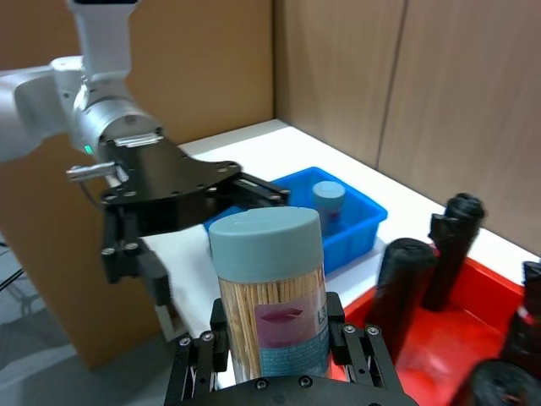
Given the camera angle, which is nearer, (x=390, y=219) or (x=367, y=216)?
(x=367, y=216)

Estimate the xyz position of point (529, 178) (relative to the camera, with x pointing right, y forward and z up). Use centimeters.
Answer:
(38.5, 48.7, 3.6)

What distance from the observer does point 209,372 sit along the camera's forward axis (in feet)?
0.412

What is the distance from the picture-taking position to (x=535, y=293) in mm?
303

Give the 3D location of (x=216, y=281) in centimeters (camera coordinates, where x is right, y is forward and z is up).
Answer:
(-7.5, 48.1, -11.3)

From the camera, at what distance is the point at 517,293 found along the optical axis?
36.9cm

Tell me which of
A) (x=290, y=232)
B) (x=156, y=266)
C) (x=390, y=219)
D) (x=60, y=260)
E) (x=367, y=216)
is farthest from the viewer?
(x=60, y=260)

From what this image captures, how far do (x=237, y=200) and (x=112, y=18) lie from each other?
0.152 meters

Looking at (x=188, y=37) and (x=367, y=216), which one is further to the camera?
(x=188, y=37)

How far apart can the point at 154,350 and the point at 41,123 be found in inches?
36.22

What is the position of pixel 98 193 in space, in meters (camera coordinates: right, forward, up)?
(-0.383, 0.745, 0.023)

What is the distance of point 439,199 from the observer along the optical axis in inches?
24.64

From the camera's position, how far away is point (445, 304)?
420 mm

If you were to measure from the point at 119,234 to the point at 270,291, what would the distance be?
0.301 feet

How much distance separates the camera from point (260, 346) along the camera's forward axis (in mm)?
126

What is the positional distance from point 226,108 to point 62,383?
0.951m

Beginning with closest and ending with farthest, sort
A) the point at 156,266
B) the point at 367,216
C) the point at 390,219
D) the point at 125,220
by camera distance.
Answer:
the point at 156,266 → the point at 125,220 → the point at 367,216 → the point at 390,219

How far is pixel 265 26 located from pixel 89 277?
76.6cm

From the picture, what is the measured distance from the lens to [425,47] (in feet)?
1.801

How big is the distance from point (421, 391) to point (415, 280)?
149 mm

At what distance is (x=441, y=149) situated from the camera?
1.926ft

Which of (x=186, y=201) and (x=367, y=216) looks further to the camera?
(x=367, y=216)

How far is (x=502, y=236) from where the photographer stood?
21.61 inches
